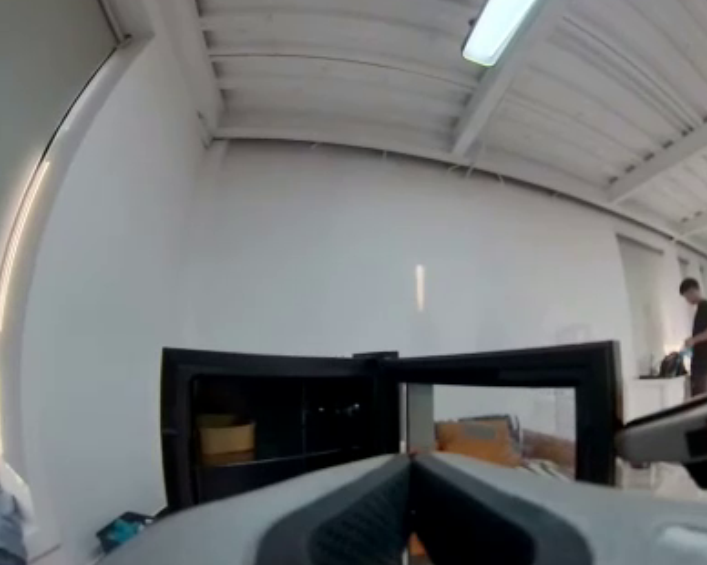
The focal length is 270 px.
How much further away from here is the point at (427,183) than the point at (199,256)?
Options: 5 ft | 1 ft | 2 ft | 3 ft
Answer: 1 ft
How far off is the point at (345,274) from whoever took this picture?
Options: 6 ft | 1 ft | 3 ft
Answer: 6 ft
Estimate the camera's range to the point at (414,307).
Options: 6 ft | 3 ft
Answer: 6 ft
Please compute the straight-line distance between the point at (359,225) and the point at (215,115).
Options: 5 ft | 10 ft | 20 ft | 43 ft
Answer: 5 ft
